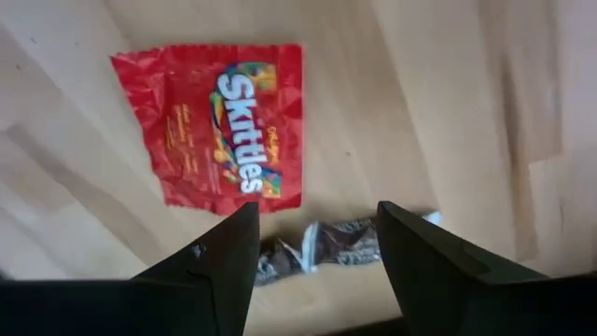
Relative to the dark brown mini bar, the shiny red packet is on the left in the image.
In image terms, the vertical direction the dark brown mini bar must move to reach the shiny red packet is up.
